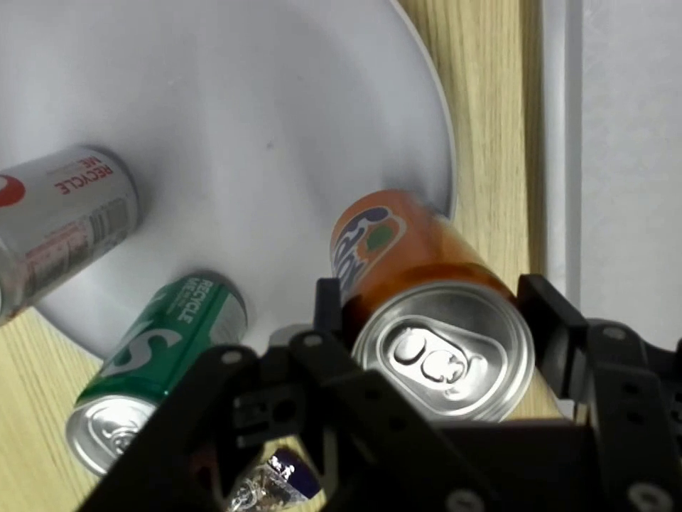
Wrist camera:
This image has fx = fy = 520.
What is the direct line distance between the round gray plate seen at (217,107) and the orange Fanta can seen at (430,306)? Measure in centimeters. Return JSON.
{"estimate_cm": 17.0}

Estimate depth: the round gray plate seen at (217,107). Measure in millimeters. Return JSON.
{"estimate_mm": 260}

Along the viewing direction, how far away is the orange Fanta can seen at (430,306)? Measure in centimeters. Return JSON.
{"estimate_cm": 14.5}

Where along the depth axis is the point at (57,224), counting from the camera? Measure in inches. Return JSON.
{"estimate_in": 8.6}

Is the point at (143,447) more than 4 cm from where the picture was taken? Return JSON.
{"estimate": true}

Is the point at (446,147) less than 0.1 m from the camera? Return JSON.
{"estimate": false}

